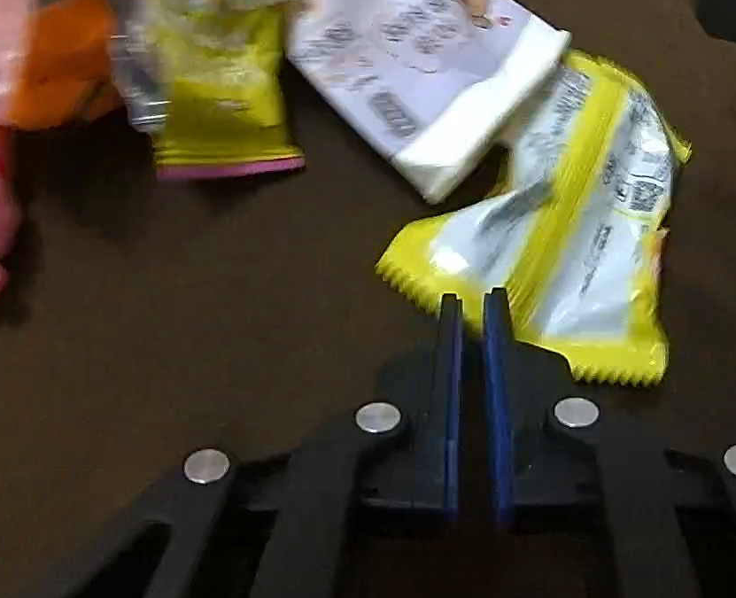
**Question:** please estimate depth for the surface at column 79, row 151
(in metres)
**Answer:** 0.150 metres.

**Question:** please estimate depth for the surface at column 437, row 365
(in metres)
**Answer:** 0.100 metres.

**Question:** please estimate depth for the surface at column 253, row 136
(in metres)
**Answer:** 0.149 metres.

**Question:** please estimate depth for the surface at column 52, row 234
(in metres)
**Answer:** 0.138 metres.

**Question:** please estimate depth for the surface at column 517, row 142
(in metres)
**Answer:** 0.156 metres.

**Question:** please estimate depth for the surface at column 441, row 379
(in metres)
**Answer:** 0.096 metres.

